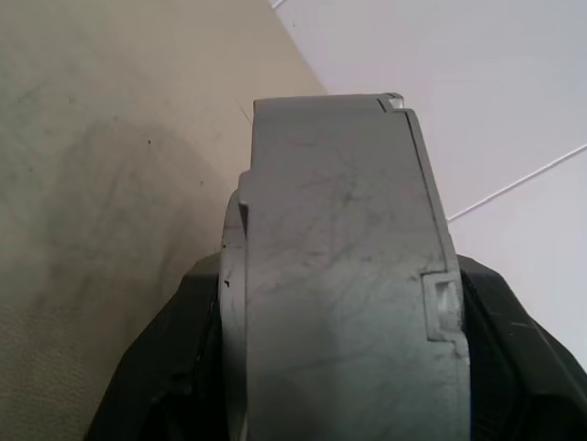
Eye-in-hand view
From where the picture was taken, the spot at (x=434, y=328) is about 6 cm away.
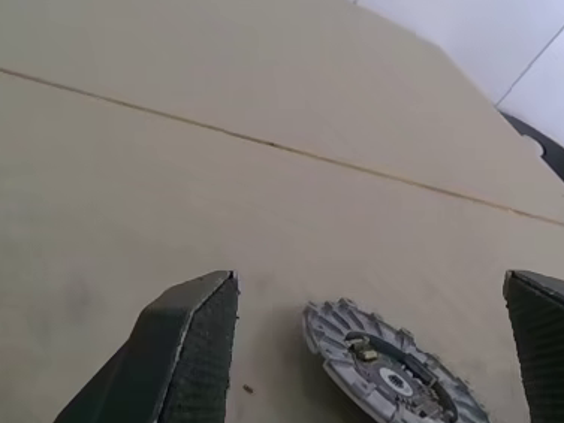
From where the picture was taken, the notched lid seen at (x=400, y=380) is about 21 cm away.
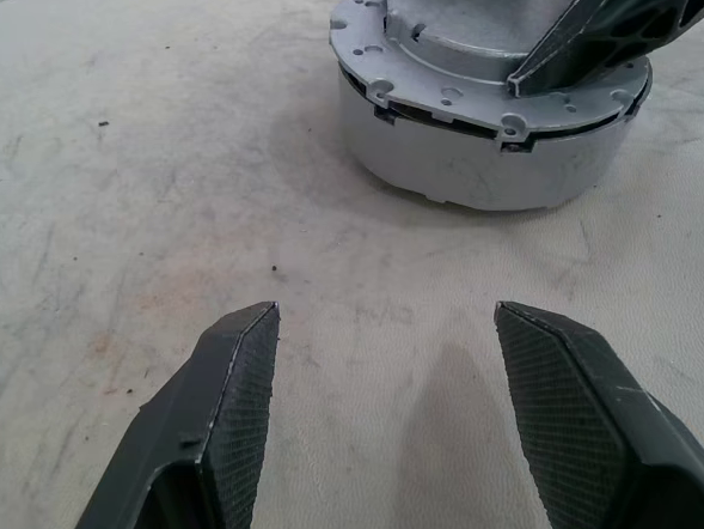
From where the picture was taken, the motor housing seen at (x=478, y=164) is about 11 cm away.
